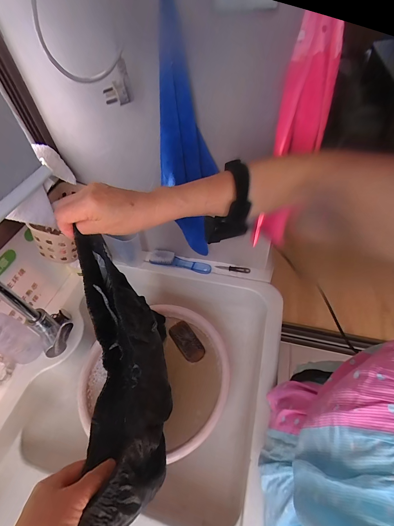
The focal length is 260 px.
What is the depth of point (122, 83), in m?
0.417
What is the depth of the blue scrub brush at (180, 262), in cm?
78.0
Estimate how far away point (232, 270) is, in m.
0.763
